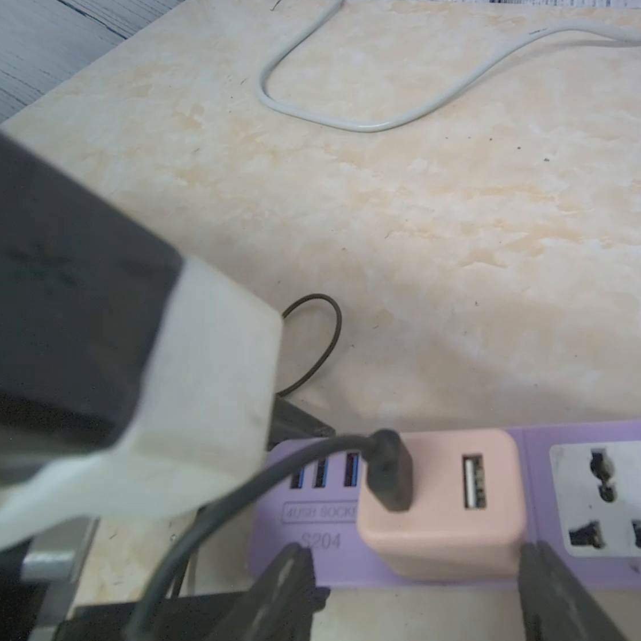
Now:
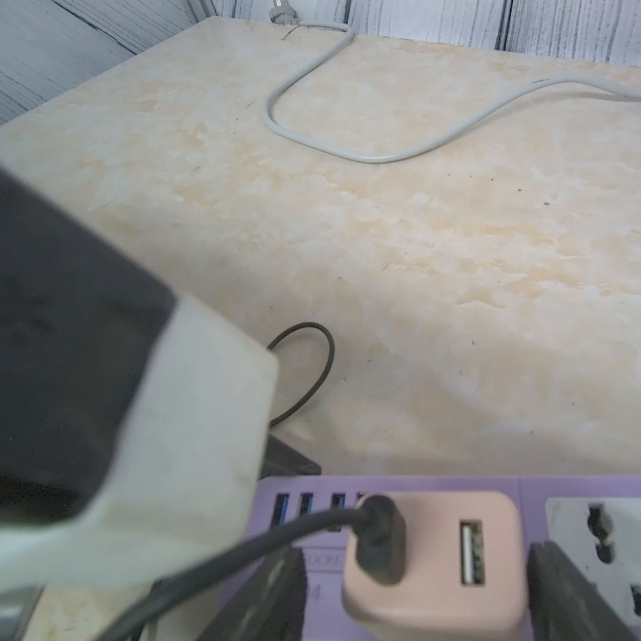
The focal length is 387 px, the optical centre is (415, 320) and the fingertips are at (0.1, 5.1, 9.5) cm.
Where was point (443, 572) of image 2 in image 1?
[448, 499]
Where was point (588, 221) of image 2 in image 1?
[589, 175]
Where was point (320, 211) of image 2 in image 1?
[320, 184]
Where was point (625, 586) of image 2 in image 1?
[627, 522]
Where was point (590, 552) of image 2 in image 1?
[592, 493]
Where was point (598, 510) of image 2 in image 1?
[601, 455]
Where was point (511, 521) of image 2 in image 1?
[511, 454]
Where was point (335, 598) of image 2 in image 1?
[354, 543]
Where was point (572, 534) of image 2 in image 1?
[575, 477]
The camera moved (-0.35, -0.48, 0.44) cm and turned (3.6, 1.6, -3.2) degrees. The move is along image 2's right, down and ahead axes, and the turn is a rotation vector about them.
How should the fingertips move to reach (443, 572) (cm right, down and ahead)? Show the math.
Match in image 1: (448, 499)
Lens distortion: small, but non-square pixels can throw off triangulation
Depth ≈ 7.6 cm
Right of the camera ≈ 0.6 cm
Down from the camera ≈ 4.6 cm
Offset = (right, down, depth) - fingertips = (0.6, 4.6, 7.6) - (0.1, 5.1, 9.5) = (0.5, -0.5, -1.9) cm
If I closed now, would that point be between the fingertips? maybe
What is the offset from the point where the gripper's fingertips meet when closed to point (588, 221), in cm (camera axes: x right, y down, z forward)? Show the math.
Match in image 1: (589, 175)
Lens distortion: small
Without the rotation = (589, 175) rotated by (-3.6, -1.6, 3.2) degrees = (580, 213)
Shift in x = 580 - 588 = -8 px, too small to triangulate
Depth ≈ 23.9 cm
Right of the camera ≈ 10.7 cm
Down from the camera ≈ -5.7 cm
Offset = (right, down, depth) - fingertips = (10.7, -5.7, 23.9) - (0.1, 5.1, 9.5) = (10.6, -10.8, 14.4) cm
If I closed now, would that point be between the fingertips? no
